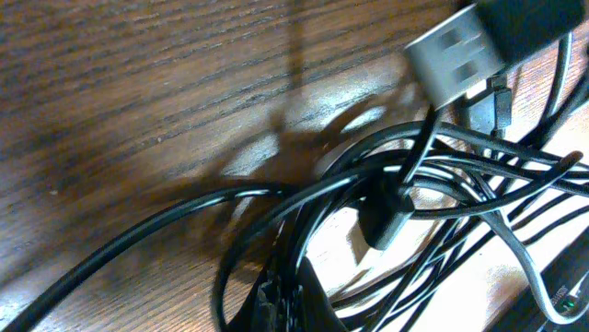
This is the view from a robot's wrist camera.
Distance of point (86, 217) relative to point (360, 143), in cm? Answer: 7.2cm
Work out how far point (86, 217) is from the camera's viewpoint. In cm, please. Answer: 6.1cm
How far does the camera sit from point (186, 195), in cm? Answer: 7.1cm
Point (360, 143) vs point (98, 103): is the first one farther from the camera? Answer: Yes
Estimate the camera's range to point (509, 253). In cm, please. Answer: 24.6cm
